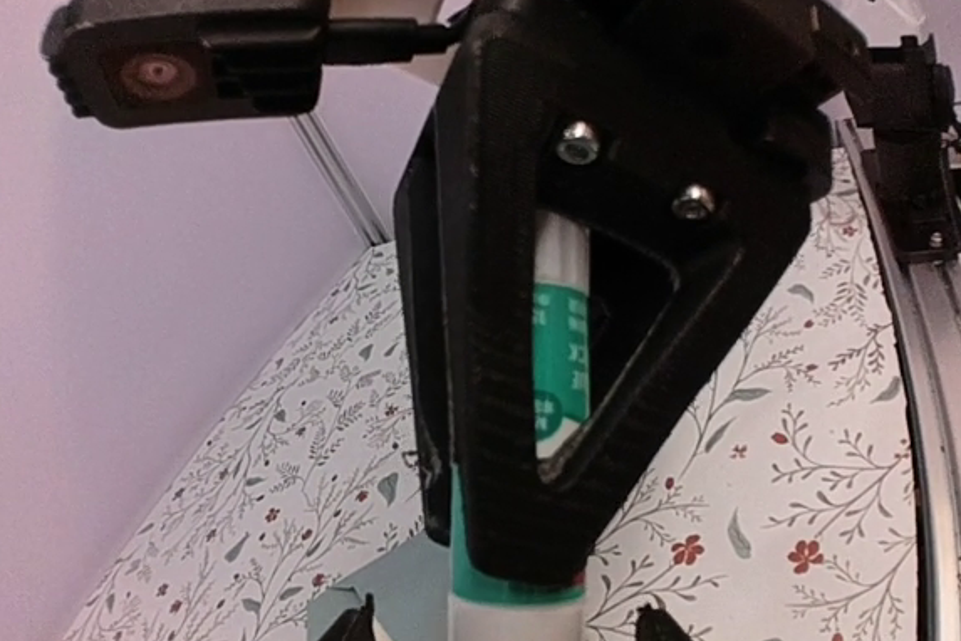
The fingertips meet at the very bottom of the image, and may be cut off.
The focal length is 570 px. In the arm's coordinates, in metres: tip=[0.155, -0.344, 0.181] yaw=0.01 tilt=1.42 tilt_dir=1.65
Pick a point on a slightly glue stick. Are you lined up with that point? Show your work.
Slightly glue stick: pixel (517, 640)
Going straight down, the gripper lands at: (504, 635)
Offset right in the picture ≈ 0.008 m
Offset up in the picture ≈ -0.008 m
Picture right, in the arm's axes = (cos(yaw), sin(yaw)) = (cos(0.01), sin(0.01)) = (1.000, 0.010)
Picture up, in the arm's axes = (-sin(yaw), cos(yaw)) = (-0.010, 1.000)
Move = offset right * picture right + offset up * picture up = 0.008 * (1.000, 0.010) + (-0.008) * (-0.010, 1.000) = (0.008, -0.008) m
Goal = tip + move = (0.155, -0.344) + (0.008, -0.008) = (0.163, -0.352) m
Length of the move = sqrt(0.008^2 + (-0.008)^2) = 0.011 m
Lined up (within 0.02 m)? 0.011 < 0.02, so yes
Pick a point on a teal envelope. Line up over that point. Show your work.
Teal envelope: pixel (405, 581)
Going straight down, the gripper lands at: (504, 635)
Offset right in the picture ≈ -0.148 m
Offset up in the picture ≈ 0.146 m
Picture right, in the arm's axes = (cos(yaw), sin(yaw)) = (cos(0.01), sin(0.01)) = (1.000, 0.010)
Picture up, in the arm's axes = (-sin(yaw), cos(yaw)) = (-0.010, 1.000)
Move = offset right * picture right + offset up * picture up = -0.148 * (1.000, 0.010) + 0.146 * (-0.010, 1.000) = (-0.149, 0.145) m
Goal = tip + move = (0.155, -0.344) + (-0.149, 0.145) = (0.006, -0.199) m
Length of the move = sqrt((-0.149)^2 + 0.145^2) = 0.208 m
Already lined up (within 0.02 m)? 0.208 >= 0.02, so no
